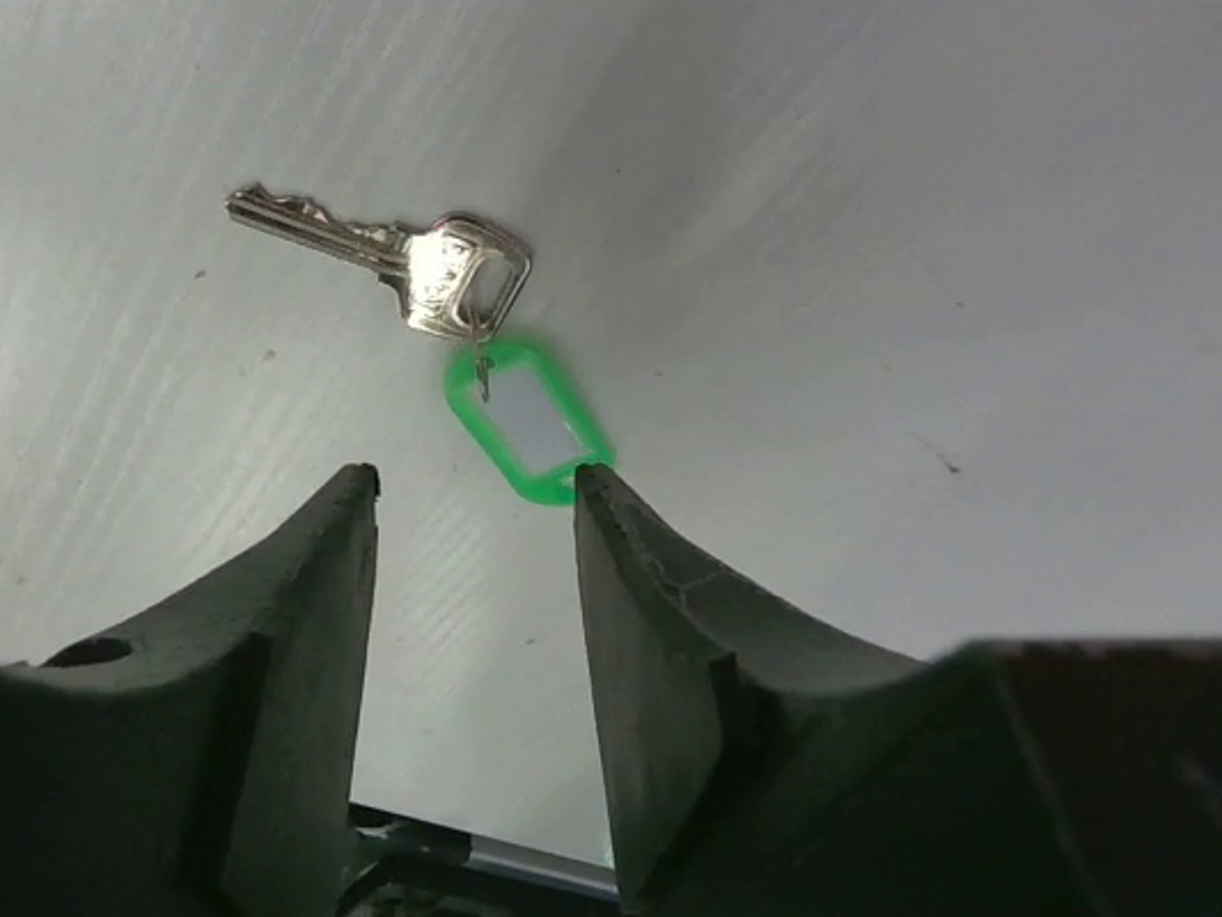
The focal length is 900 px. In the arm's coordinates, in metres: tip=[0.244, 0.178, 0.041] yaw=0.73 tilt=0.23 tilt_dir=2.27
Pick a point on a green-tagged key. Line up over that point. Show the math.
Green-tagged key: at (537, 432)
Going straight down, the gripper lands at: (476, 368)
Error right in the picture ~ 0.013 m
Error up in the picture ~ -0.017 m
Picture right, in the arm's axes = (cos(yaw), sin(yaw)) = (cos(0.73), sin(0.73)) = (0.745, 0.667)
Picture up, in the arm's axes = (-sin(yaw), cos(yaw)) = (-0.667, 0.745)
Move = error right * picture right + error up * picture up = 0.013 * (0.745, 0.667) + (-0.017) * (-0.667, 0.745) = (0.021, -0.004) m
New position = tip + move = (0.244, 0.178) + (0.021, -0.004) = (0.265, 0.174) m
Length of the move = sqrt(0.021**2 + (-0.004)**2) = 0.021 m
Already lined up (within 0.02 m)? 0.021 >= 0.02, so no
